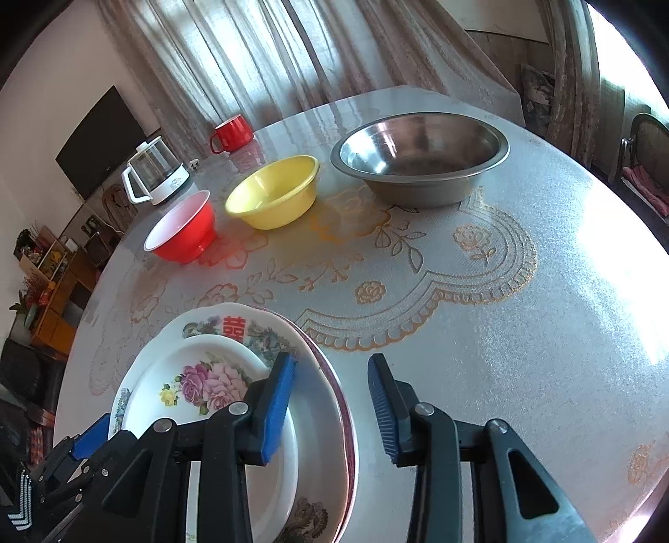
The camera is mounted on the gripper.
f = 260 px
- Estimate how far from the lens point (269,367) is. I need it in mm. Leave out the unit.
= 132
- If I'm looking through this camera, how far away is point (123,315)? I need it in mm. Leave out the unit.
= 299
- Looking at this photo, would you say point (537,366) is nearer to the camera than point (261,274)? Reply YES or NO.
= YES
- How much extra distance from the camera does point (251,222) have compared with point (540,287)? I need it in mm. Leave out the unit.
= 123
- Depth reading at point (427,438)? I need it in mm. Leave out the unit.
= 64
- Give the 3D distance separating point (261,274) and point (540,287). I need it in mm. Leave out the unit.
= 234
